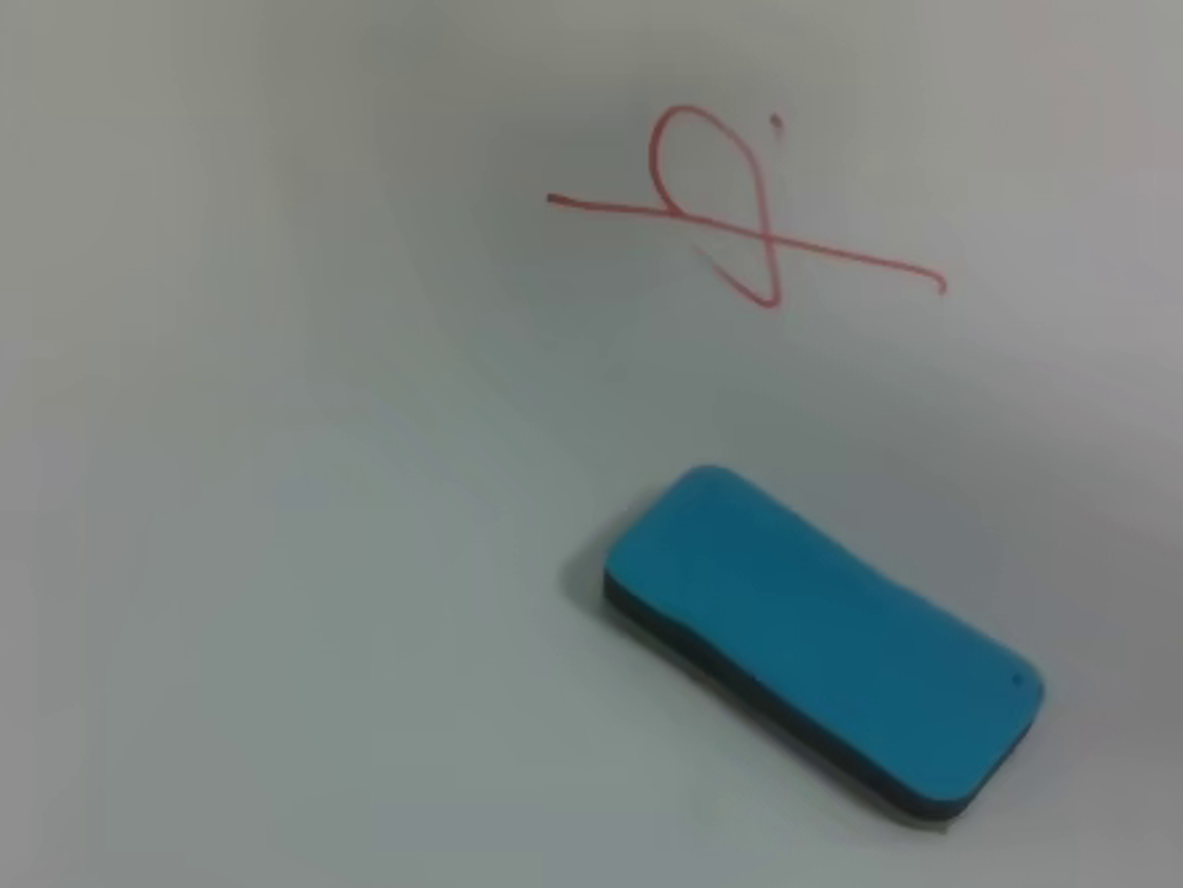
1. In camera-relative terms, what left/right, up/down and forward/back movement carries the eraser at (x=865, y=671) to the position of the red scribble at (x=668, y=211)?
Left by 1.7 inches; up by 5.2 inches; forward by 3.1 inches.
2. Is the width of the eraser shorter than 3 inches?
Yes.
